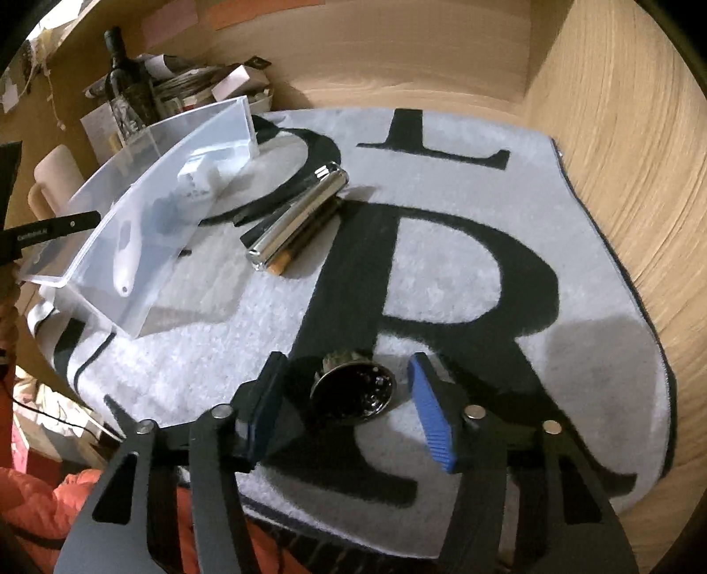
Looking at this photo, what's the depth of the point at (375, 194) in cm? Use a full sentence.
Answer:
The z-distance from the camera to the point at (375, 194) is 21.0 centimeters.
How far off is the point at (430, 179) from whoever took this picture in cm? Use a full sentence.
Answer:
From where the picture was taken, the point at (430, 179) is about 22.1 centimeters away.
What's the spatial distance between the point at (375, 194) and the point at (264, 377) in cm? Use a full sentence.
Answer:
The estimated distance from the point at (264, 377) to the point at (375, 194) is 16.9 centimeters.
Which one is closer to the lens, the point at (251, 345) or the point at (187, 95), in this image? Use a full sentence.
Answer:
From the camera's viewpoint, the closer of the point at (251, 345) and the point at (187, 95) is the point at (251, 345).
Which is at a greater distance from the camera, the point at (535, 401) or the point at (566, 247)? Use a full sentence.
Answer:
In terms of distance to the camera, between the point at (535, 401) and the point at (566, 247) the larger belongs to the point at (566, 247).
